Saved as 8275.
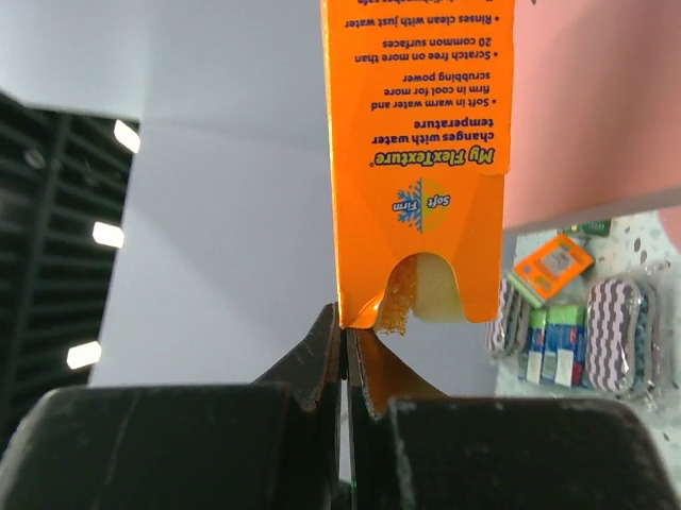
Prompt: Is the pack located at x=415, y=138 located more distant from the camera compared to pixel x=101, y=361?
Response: No

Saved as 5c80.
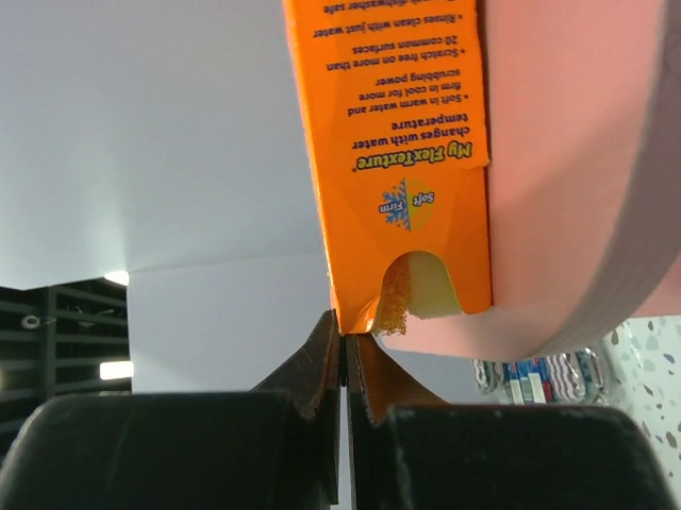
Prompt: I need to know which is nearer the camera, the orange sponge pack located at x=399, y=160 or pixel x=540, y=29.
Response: pixel x=540, y=29

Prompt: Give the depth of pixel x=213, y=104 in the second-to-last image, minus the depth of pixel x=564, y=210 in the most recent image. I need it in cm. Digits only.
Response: 74.0

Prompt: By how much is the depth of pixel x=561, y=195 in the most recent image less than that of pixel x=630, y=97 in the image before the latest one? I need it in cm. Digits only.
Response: 4.9

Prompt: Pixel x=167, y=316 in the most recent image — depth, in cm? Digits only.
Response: 108.0

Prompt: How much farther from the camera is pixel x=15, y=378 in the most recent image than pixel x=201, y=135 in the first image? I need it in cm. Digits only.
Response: 120.3

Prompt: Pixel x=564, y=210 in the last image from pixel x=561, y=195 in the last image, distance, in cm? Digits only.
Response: 0.3

